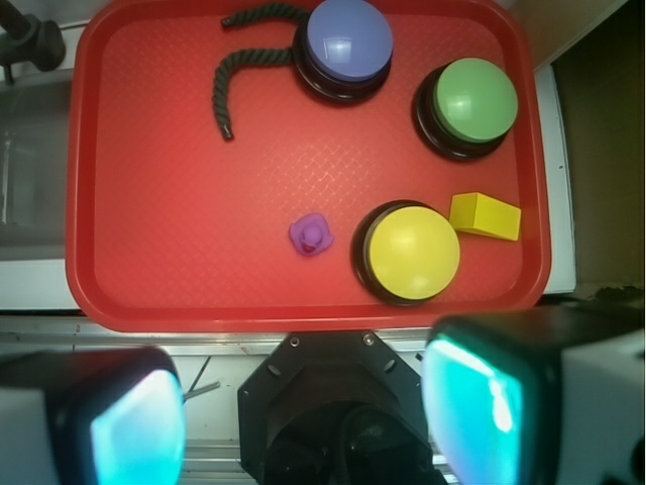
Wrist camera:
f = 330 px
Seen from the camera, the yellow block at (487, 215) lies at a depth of 10.5 in.
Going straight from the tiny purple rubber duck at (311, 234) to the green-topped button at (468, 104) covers 6.5 in.
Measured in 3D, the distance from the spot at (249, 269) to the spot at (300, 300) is 2.0 in.
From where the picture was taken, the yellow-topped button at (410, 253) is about 9.7 in away.
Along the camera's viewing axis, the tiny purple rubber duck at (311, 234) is 10.0 in out.
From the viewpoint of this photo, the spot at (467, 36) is 11.7 in away.
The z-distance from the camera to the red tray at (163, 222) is 11.0 in.
